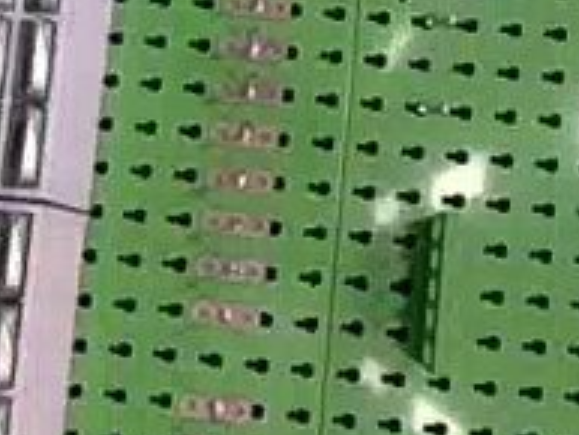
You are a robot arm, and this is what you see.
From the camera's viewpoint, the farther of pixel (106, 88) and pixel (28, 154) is pixel (106, 88).
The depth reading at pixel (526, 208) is 73.7 cm.
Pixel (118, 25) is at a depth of 72.6 cm.
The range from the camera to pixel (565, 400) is 72.6 cm.
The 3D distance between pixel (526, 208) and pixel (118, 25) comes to 50.1 cm.
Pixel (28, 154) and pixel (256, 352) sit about 32.1 cm from each other.
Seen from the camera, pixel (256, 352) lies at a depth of 71.0 cm.
